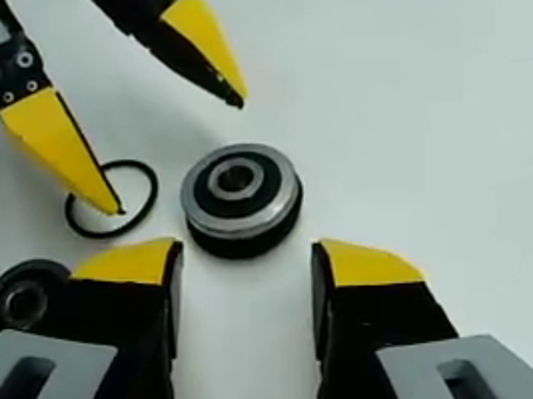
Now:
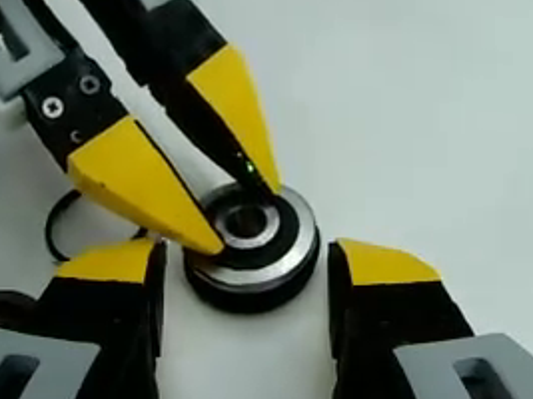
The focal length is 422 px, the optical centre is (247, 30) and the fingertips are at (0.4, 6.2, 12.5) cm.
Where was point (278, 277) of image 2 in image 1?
[262, 223]
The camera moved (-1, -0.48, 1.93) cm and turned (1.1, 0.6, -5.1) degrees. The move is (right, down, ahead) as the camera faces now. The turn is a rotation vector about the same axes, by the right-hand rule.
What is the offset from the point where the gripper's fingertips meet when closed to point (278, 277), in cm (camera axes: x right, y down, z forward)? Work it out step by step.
In image 1: (262, 223)
Lens distortion: too large to triangulate
Estimated depth: about 10.3 cm
Right of the camera: about 0.9 cm
Down from the camera: about 6.9 cm
From the fingertips = (right, down, depth) - fingertips = (0.9, 6.9, 10.3) - (0.4, 6.2, 12.5) = (0.5, 0.7, -2.2) cm
Would closing now pinch that exact spot? yes
